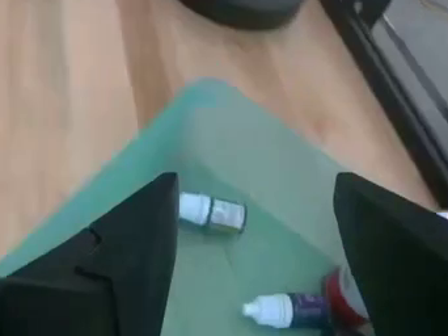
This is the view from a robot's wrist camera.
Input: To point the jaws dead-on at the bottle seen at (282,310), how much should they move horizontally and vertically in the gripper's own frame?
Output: Right by 1.0in / down by 4.8in.
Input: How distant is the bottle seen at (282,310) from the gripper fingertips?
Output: 5.9in.
